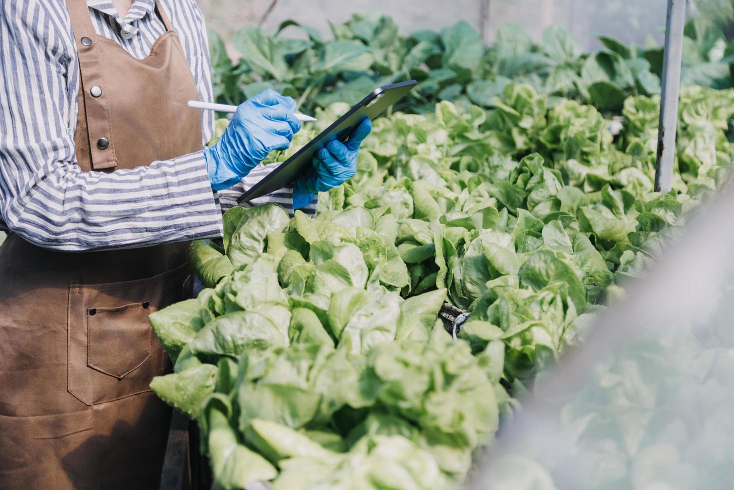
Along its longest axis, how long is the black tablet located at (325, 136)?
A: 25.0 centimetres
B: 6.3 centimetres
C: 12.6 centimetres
A: 25.0 centimetres
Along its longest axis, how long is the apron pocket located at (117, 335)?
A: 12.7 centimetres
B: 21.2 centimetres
B: 21.2 centimetres
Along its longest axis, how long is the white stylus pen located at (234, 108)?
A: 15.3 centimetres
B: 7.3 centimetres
A: 15.3 centimetres
